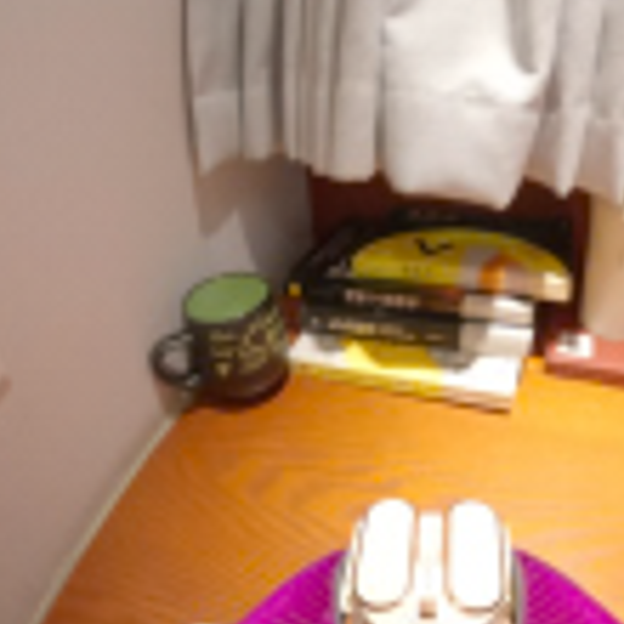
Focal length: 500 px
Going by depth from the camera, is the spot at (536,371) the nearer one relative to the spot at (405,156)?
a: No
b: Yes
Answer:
a
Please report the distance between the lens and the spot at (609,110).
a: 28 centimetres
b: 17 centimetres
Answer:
a
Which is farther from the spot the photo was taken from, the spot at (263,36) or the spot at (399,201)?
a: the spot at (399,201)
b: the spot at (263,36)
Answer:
a
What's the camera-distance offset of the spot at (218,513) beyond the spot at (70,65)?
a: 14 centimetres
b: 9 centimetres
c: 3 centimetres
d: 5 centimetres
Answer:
b
